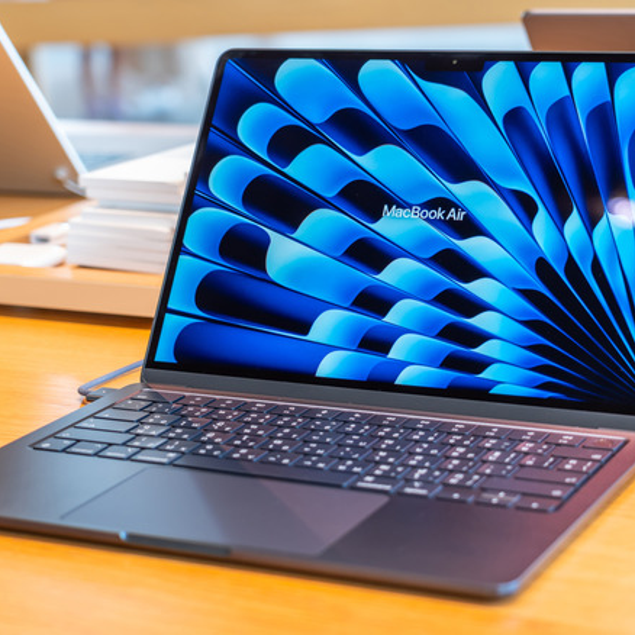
Determine the distance from the open laptop at (396, 322) to the keyboard key at (267, 470). I need it in cm. Leave out the unit. -> 14.3
Tell me the distance between the camera and the point at (328, 537). I need it in cm. Leave out the unit. -> 73.6
What is the true 3D distance from the point at (547, 22) to the laptop keyboard at (347, 448) in cm? Leave out the unit. -> 47.4
From the camera, how far is the laptop keyboard in cm? Leave out the unit. -> 81.8
